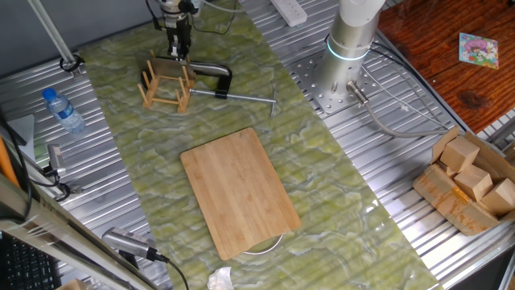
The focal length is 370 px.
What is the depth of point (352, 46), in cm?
103.1
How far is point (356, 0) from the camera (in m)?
0.901
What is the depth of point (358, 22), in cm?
95.3
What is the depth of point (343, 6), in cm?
94.4
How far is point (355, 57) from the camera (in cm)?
107.3
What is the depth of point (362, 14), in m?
0.925
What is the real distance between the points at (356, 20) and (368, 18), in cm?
3.2
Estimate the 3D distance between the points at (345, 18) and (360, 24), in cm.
4.1
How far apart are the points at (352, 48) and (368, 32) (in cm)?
6.3
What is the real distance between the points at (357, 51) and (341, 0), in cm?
17.1
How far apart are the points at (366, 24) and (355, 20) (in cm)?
3.2
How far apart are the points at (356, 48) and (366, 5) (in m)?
0.160
